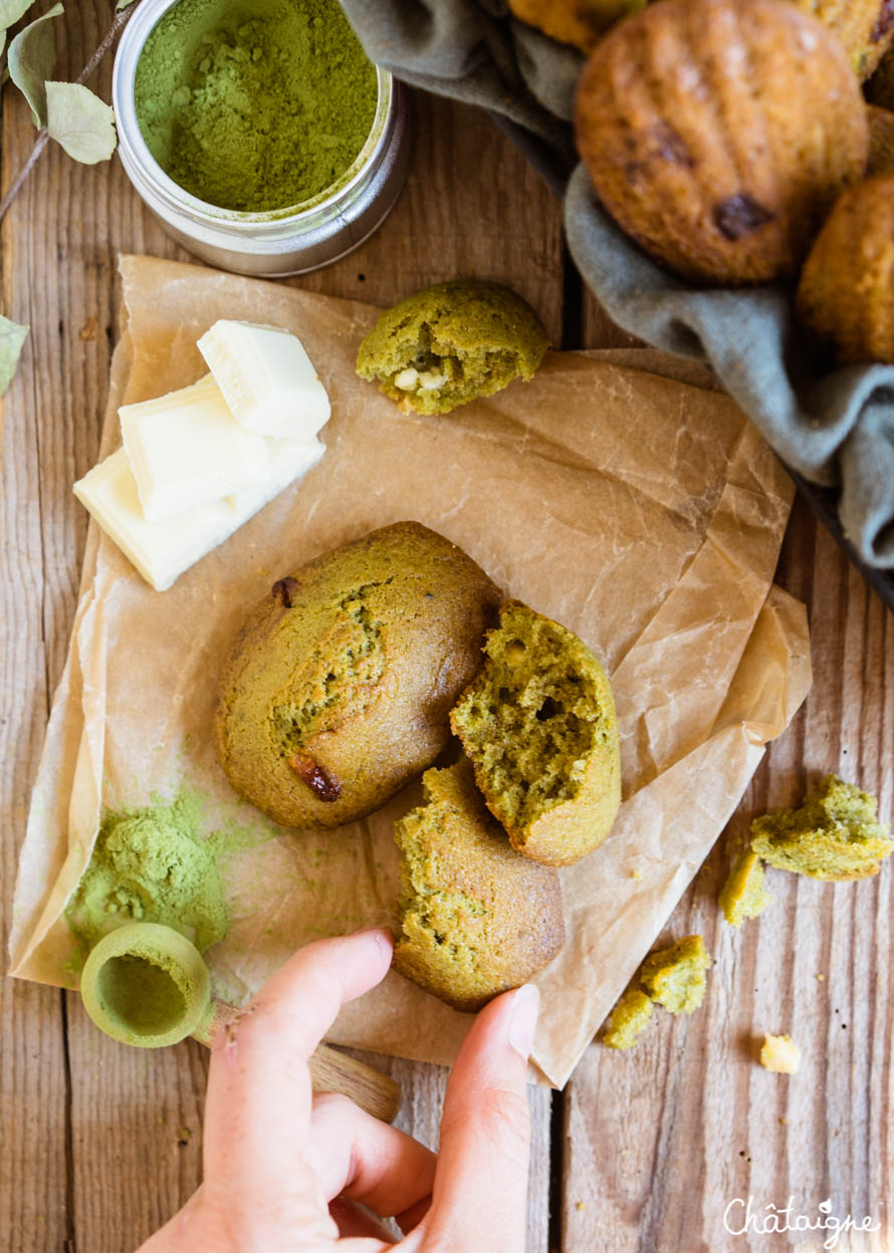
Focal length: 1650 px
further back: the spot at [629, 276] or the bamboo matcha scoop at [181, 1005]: bamboo matcha scoop at [181, 1005]
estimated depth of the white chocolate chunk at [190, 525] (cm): 38.7
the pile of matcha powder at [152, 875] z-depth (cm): 38.5
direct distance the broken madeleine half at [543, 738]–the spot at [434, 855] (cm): 3.5
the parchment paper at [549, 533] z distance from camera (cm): 39.5
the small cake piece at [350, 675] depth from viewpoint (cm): 36.9
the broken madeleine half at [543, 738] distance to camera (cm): 36.4
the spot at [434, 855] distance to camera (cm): 36.3
